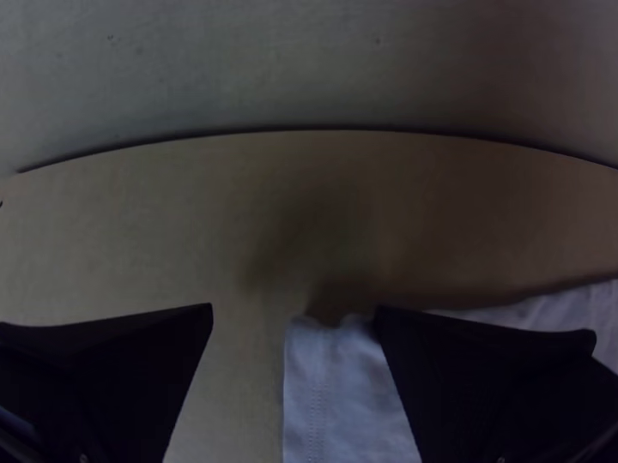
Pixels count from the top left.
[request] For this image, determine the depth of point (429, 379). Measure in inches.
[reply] Approximately 2.9 in.
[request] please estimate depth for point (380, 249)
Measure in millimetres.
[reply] Approximately 154 mm.
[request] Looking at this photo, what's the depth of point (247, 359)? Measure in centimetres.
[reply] Approximately 13.5 cm.
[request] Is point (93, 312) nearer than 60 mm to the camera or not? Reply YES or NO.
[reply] NO.
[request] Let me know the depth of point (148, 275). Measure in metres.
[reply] Approximately 0.149 m.
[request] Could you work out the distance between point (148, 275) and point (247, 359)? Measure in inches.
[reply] Approximately 2.9 in.
